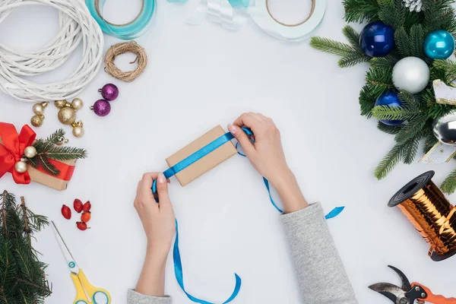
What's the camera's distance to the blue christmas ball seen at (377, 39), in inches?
Its depth is about 39.9 in.
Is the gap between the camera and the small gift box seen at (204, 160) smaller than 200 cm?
yes
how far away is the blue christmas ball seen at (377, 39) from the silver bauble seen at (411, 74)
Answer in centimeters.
I get 8.3 cm.
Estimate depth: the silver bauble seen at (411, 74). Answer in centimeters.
Around 98.1 cm.
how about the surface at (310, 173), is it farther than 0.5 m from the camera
yes
